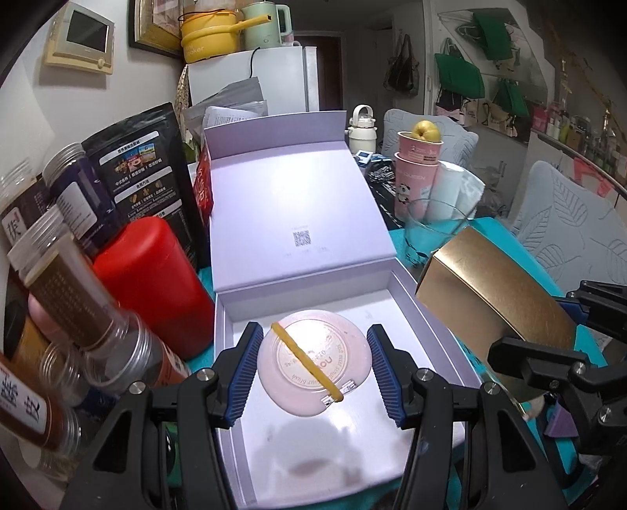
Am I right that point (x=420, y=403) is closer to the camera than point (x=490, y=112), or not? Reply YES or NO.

YES

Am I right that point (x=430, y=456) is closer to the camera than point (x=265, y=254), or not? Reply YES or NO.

YES

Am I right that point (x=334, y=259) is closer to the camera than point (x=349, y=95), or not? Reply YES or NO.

YES

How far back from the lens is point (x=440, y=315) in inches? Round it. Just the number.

4

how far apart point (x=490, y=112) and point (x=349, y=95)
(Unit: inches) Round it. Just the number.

82

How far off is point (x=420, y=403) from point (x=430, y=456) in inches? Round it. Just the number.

1

